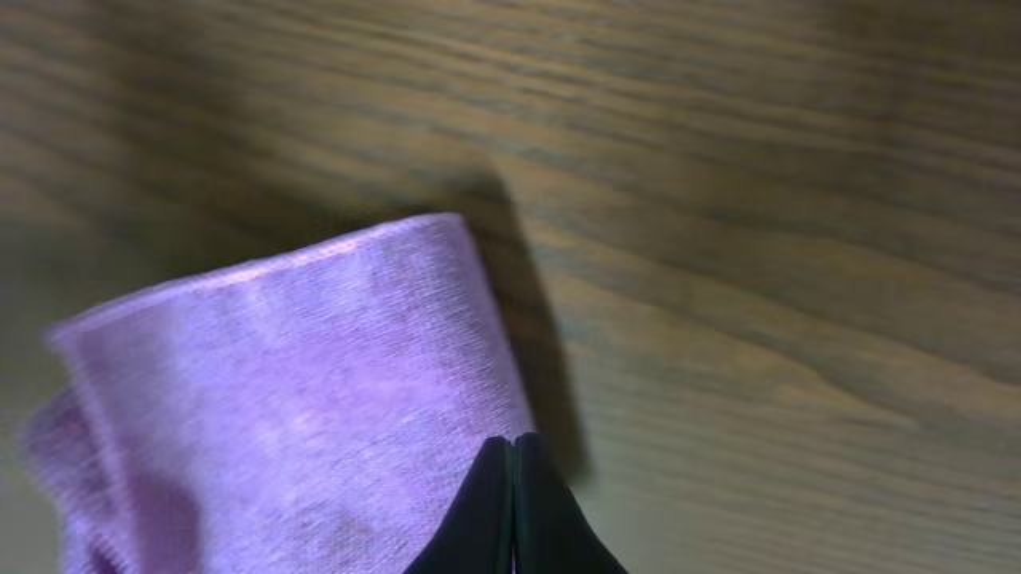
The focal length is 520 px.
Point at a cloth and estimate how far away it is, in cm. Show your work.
Pixel: (275, 416)
Edge pixels: (48, 491), (513, 365)
Size in the image = sqrt((513 - 48)^2 + (491 - 365)^2) = 482 px
Real size ≈ 16.7 cm
Distance = focal length * real size / size in the image = 520 * 16.7 / 482 = 18.0 cm
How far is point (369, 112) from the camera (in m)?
0.176
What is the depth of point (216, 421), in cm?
17.8
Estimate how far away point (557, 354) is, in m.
0.171
